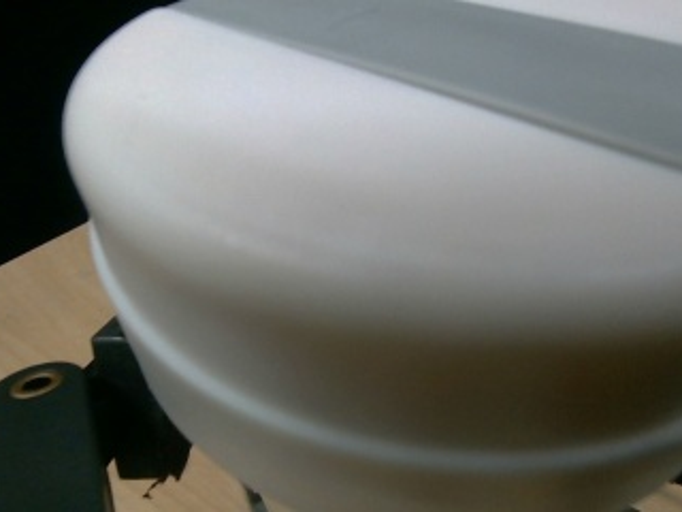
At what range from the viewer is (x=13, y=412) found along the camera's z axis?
6.2cm

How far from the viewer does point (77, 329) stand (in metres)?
0.374

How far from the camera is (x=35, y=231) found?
0.925 meters

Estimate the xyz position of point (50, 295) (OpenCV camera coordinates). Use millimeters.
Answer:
(-254, 34, 410)

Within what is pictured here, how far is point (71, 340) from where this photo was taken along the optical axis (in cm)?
36.5

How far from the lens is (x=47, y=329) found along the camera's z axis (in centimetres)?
37.5

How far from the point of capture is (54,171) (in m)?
0.900

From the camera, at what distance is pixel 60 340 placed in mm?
366

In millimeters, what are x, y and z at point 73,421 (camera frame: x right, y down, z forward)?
(-35, 21, 61)

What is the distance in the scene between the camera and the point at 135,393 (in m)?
0.075

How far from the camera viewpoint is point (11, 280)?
1.410 ft

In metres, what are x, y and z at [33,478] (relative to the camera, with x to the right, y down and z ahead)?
(-0.035, 0.025, 0.053)
